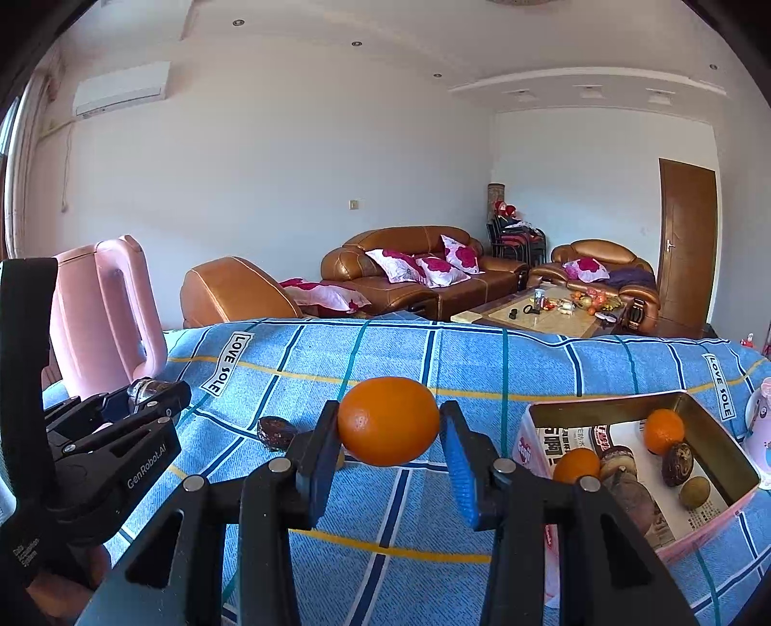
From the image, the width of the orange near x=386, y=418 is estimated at 0.036 metres.
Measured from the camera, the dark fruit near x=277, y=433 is 0.220 metres away.
